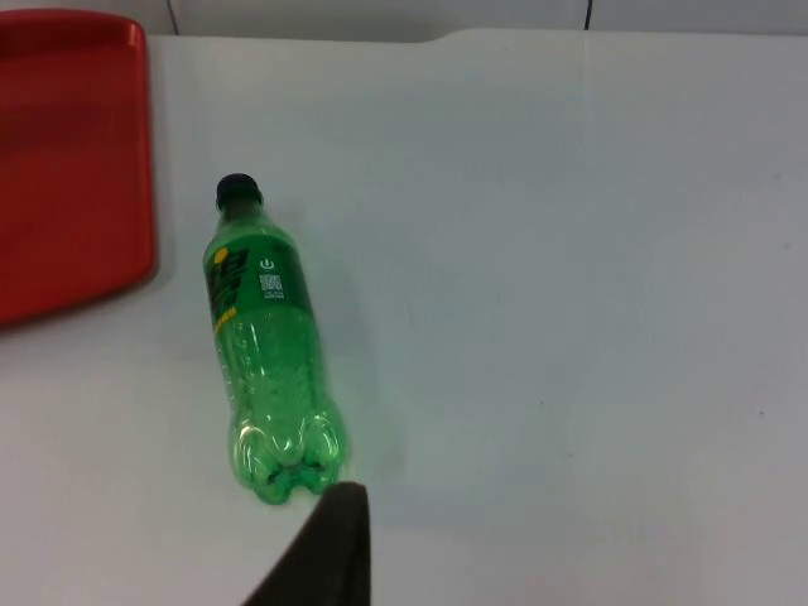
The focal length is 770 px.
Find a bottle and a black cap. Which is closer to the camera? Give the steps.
Bottle: pixel (287, 432), depth ≈ 39.9 cm
Black cap: pixel (236, 186), depth ≈ 53.2 cm
Comparison: 39.9 < 53.2
Closer: bottle
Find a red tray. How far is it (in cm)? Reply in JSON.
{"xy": [77, 221], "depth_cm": 57.1}
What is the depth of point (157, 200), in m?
0.587
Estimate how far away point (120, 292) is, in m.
0.529
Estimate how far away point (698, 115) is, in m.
0.636
